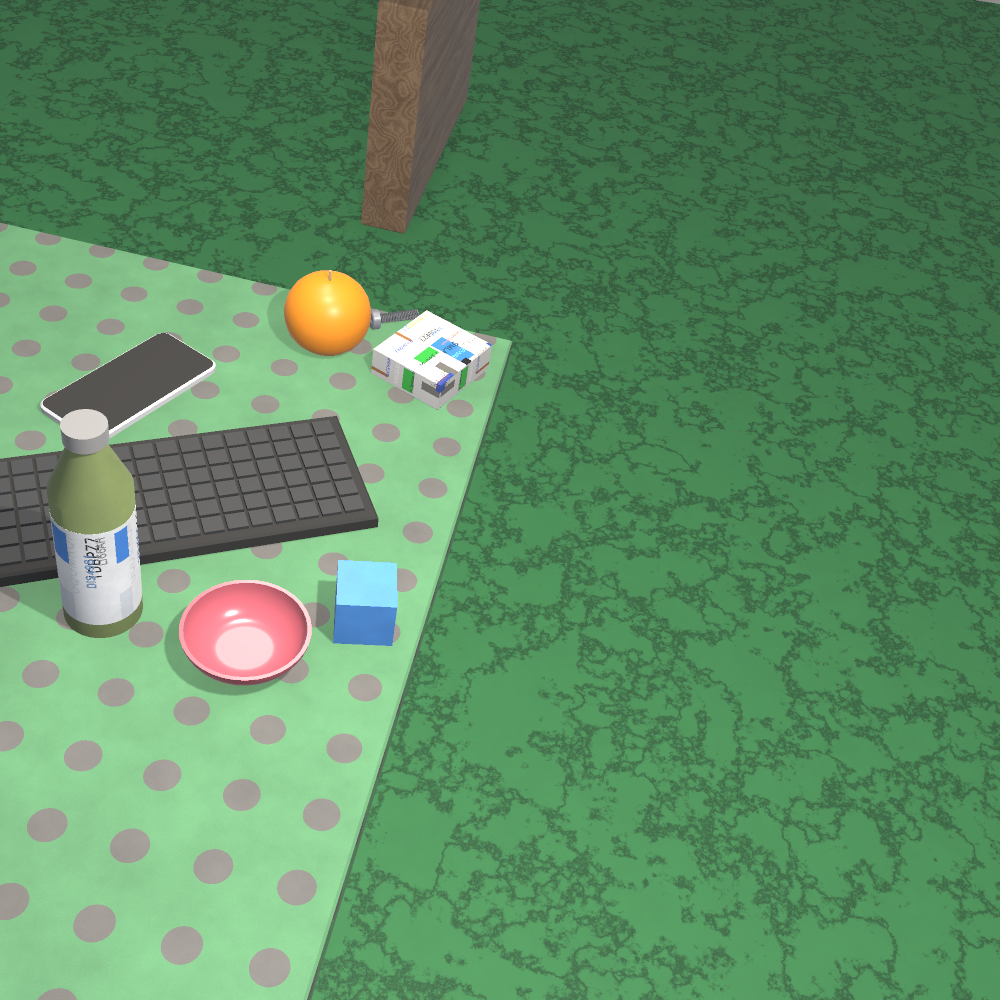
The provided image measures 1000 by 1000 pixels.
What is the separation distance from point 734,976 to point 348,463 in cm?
95.2

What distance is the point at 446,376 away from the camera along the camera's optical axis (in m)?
1.184

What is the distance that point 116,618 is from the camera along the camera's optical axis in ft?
3.114

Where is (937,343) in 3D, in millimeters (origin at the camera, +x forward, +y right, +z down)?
(2768, 926, -331)

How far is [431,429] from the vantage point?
1.175 meters

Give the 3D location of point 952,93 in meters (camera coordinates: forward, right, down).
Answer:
(3.678, 1.272, -1.143)

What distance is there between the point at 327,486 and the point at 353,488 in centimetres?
2.1

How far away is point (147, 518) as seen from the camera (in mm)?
1030

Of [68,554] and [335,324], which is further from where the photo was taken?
[335,324]

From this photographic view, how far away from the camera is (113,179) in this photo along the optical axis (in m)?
2.773

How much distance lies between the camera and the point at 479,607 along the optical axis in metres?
2.056

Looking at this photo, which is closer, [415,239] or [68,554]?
[68,554]

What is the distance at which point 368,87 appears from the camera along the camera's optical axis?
3222mm

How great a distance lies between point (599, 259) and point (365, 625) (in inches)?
77.46

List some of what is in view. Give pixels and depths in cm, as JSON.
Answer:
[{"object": "phone", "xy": [133, 383], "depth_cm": 115.1}, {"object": "bowl", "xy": [245, 632], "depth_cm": 97.5}]

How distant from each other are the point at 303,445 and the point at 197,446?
0.288 ft

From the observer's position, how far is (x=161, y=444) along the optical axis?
3.569ft

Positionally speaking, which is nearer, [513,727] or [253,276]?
[513,727]
